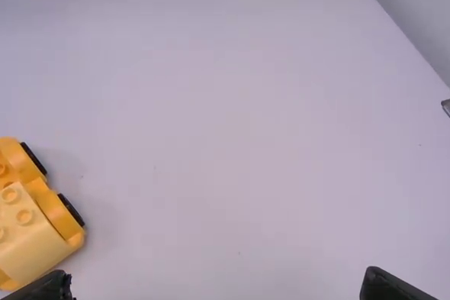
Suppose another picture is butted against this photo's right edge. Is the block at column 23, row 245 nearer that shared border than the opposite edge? no
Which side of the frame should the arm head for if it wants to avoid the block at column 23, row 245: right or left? right
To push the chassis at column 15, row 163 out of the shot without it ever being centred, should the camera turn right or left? right
